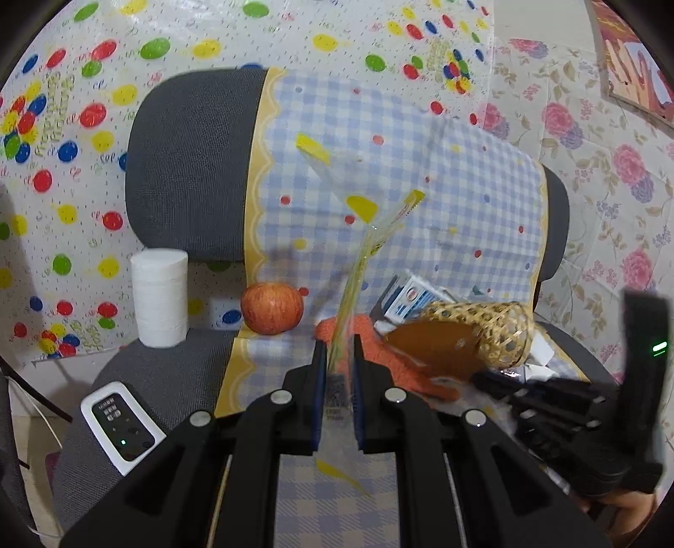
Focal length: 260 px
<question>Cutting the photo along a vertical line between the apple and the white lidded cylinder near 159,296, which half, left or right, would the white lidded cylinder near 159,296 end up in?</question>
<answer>left</answer>
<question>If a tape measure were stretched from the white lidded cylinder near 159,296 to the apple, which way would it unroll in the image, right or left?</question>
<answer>right</answer>
